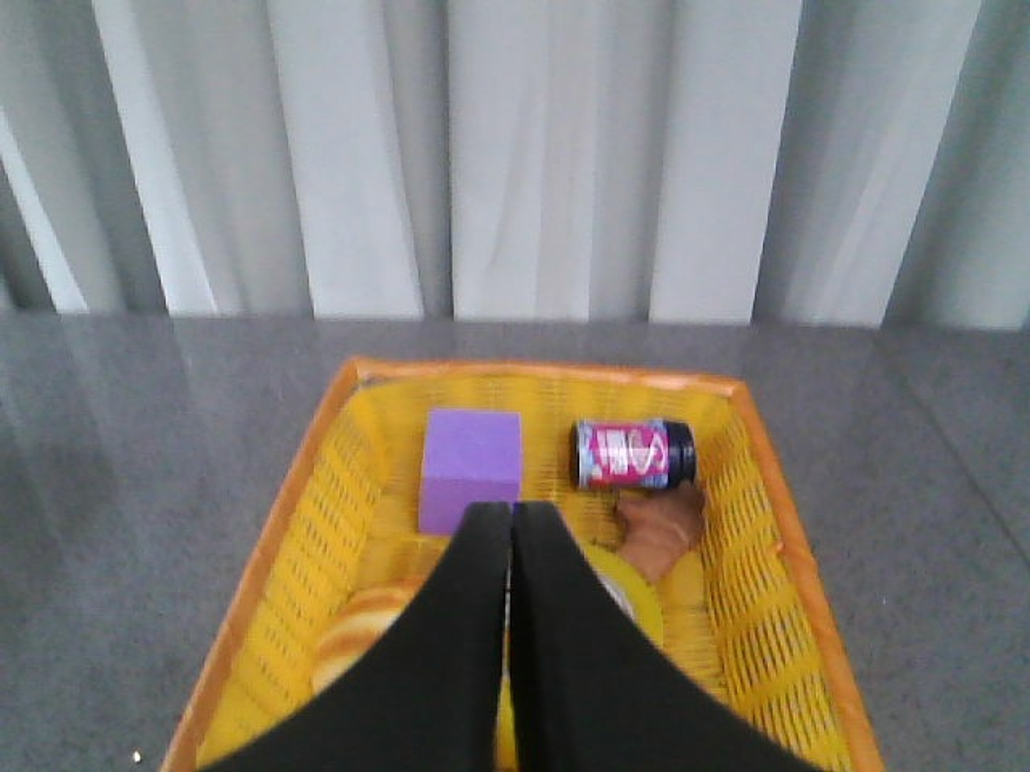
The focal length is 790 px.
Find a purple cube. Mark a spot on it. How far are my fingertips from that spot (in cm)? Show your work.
Where the fingertips would meet: at (530, 584), depth ≈ 11.7 cm
Purple cube: at (473, 446), depth ≈ 49.0 cm
Ahead = object depth − fingertip depth = 49.0 − 11.7 = 37.3 cm
Right of the fingertips ≈ -2.5 cm
Down from the fingertips ≈ 1.7 cm
Straight-line distance = √(ahead² + right² + down²) = √(37.3² + (-2.5)² + 1.7²) = 37.4 cm
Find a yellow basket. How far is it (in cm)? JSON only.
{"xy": [338, 537], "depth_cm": 47.6}
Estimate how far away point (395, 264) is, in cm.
70.2
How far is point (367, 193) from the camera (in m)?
0.663
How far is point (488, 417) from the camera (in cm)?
51.1
